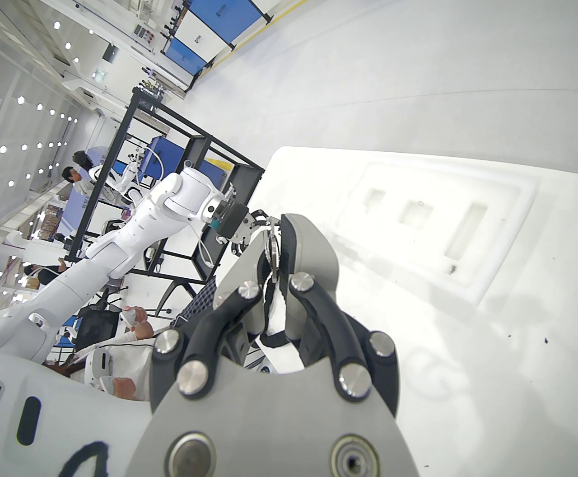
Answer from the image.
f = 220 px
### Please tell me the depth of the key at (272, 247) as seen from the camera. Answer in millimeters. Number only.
113

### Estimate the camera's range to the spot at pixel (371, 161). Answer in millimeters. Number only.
498

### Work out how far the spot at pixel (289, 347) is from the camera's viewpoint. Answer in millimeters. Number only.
531

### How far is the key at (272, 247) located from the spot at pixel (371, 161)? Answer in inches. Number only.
18.5

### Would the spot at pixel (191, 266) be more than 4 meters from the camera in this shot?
No.

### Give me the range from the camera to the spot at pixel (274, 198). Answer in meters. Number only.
0.759

